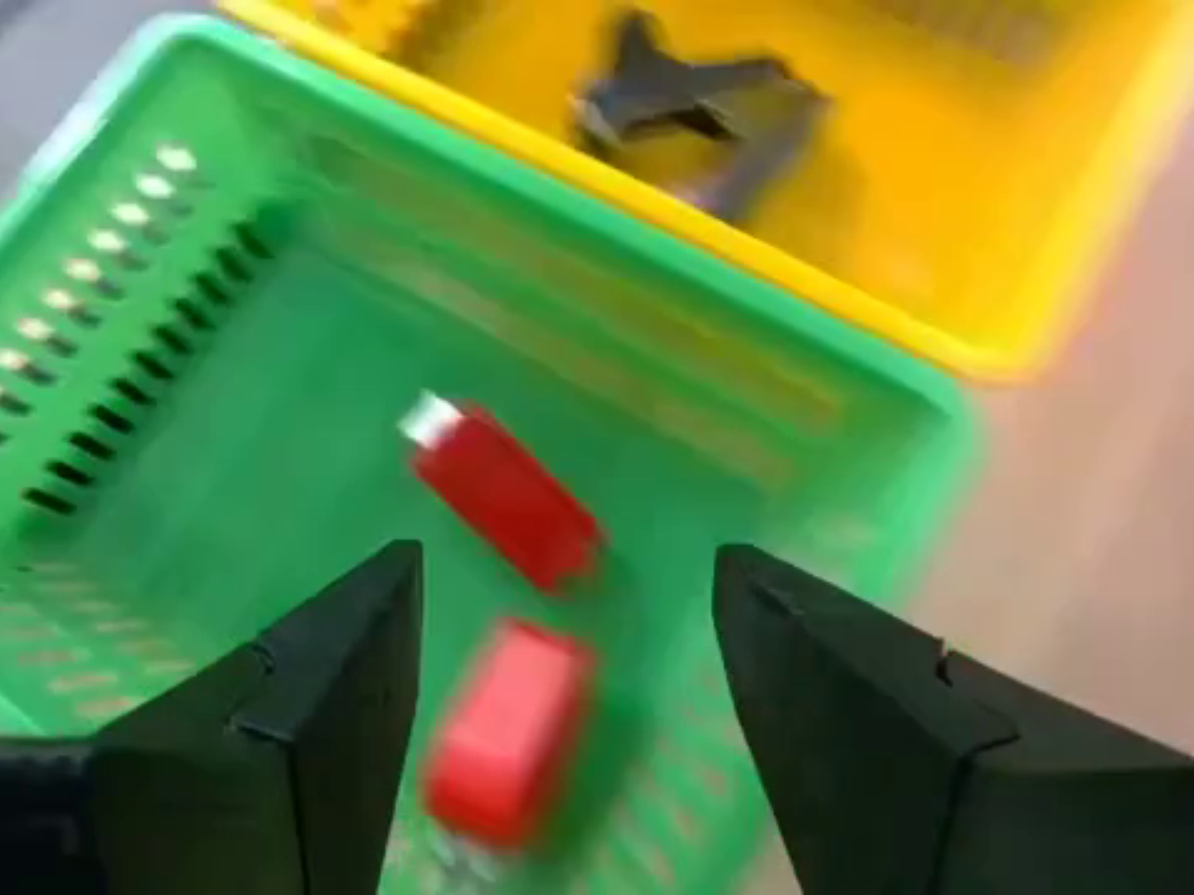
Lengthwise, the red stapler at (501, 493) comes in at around 1.6 inches.
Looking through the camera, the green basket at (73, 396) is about 6.3 inches away.
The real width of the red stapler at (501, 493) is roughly 0.7 inches.
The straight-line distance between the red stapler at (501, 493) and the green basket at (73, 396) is 3.5 inches.
